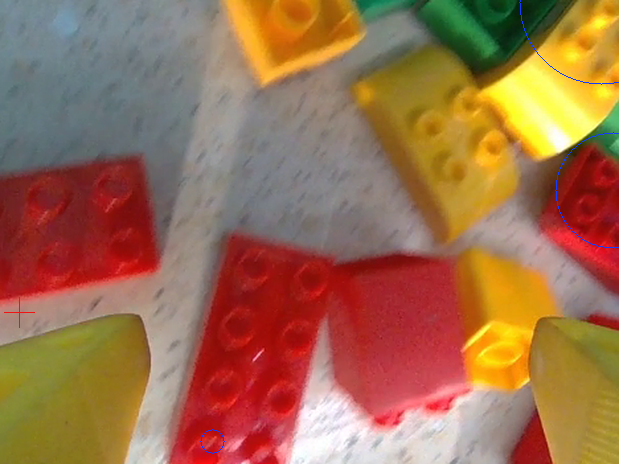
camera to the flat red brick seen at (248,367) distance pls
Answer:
13.5 centimeters
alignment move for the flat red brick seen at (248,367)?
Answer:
2.4 centimeters to the left, 3.9 centimeters down
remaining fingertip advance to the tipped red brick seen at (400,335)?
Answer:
3.4 centimeters
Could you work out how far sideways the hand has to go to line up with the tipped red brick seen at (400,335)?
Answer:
1.7 centimeters to the right
